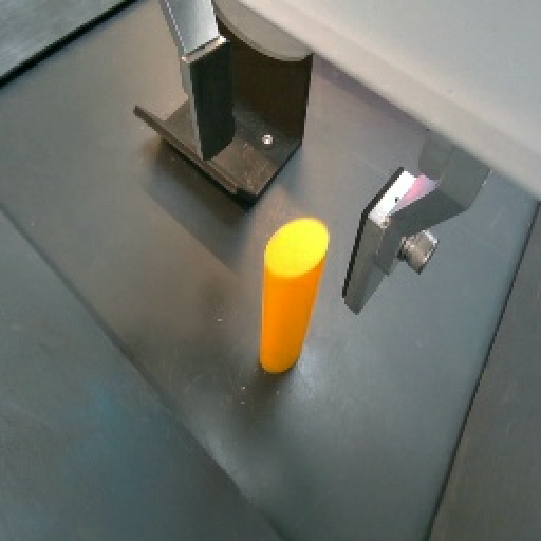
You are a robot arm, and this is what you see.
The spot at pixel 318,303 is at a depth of 26 centimeters.
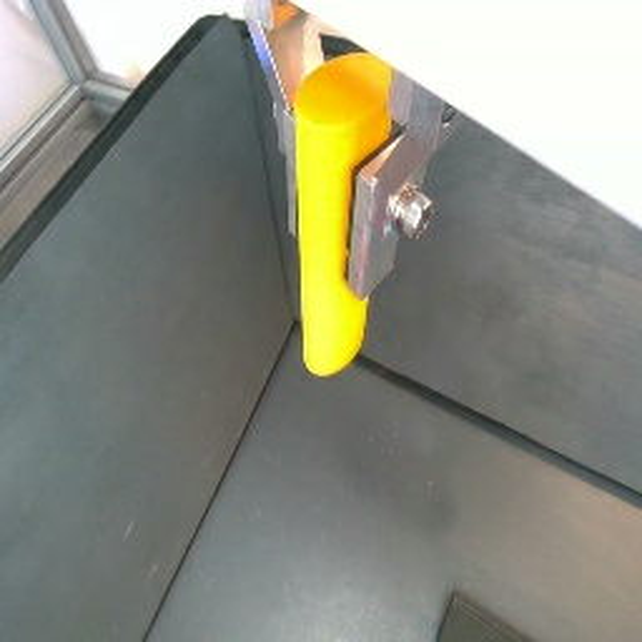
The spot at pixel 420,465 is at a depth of 35 centimeters.
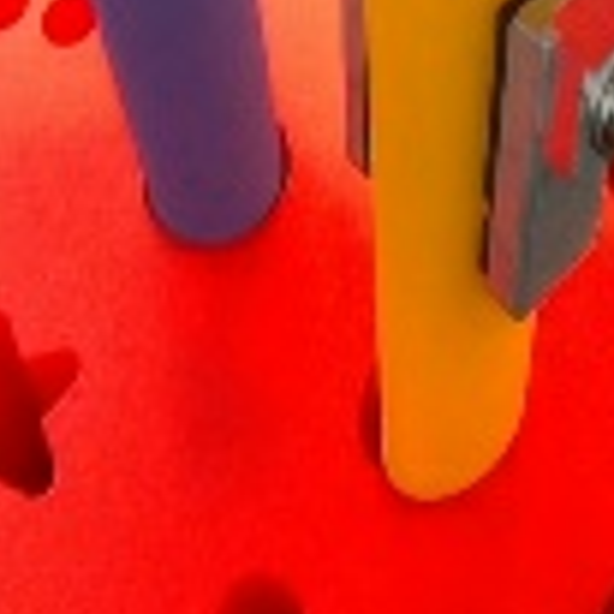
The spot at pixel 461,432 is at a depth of 17 centimeters.
